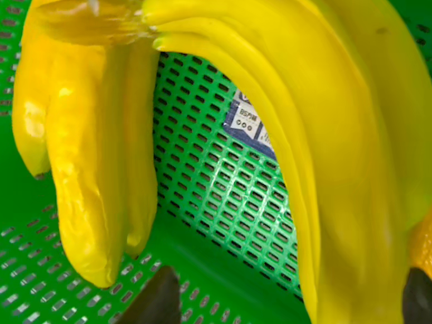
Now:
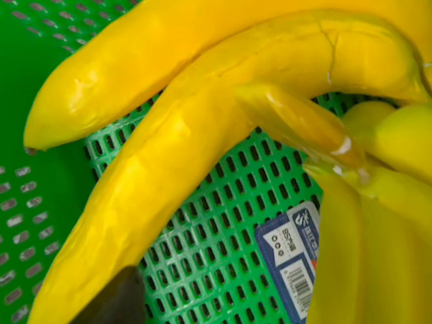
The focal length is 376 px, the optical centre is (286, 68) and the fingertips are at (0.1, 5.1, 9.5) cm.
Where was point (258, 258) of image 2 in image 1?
[239, 144]
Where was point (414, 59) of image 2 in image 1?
out of view
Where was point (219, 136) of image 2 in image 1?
[86, 71]
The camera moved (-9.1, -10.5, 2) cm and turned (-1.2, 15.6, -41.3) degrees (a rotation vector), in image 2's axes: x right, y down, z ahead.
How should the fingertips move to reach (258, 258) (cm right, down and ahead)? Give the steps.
Match in image 1: (239, 144)
Lens distortion: small
Without the rotation = (239, 144) rotated by (1.2, -15.6, 41.3) degrees = (97, 51)
Parallax in y = 51 - 258 = -207 px
Pixels from centre = 51 - 68 = -17 px
Depth = (focal length * move down - pixels from centre * move ahead) / parallax = (376 * (-10.5) - (-17) * 2) / (-207) = (-3948 - (-34)) / (-207) = -3914 / (-207) = 18.9 cm
Right of the camera ~ -1.4 cm
Down from the camera ~ 8.9 cm
Offset = (right, down, depth) - fingertips = (-1.4, 8.9, 18.9) - (0.1, 5.1, 9.5) = (-1.5, 3.8, 9.4) cm
Between the fingers? no
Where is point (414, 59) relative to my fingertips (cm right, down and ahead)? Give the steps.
Match in image 1: out of view, so can't triangulate
Depth by eye ~ 15.4 cm
Right of the camera = (x - centre x) * depth / focal length = (414 - 286) * 15.4 / 376 = 5.2 cm
Down from the camera = (y - centre y) * depth / focal length = (59 - 68) * 15.4 / 376 = -0.4 cm
Offset = (right, down, depth) - fingertips = (5.2, -0.4, 15.4) - (0.1, 5.1, 9.5) = (5.1, -5.5, 5.9) cm
Between the fingers? no
